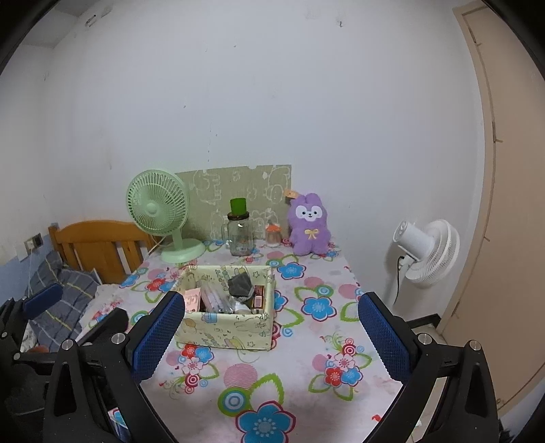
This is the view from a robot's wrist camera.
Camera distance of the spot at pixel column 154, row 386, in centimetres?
Roughly 25.0 centimetres.
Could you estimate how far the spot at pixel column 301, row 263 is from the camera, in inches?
Roughly 24.9 inches.
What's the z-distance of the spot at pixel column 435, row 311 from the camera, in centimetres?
Roughly 101.0 centimetres.
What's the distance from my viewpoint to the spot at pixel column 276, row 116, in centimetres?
Roughly 65.0 centimetres.
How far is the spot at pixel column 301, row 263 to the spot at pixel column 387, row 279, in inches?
Roughly 21.9 inches.
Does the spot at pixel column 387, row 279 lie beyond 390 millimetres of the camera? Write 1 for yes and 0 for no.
1
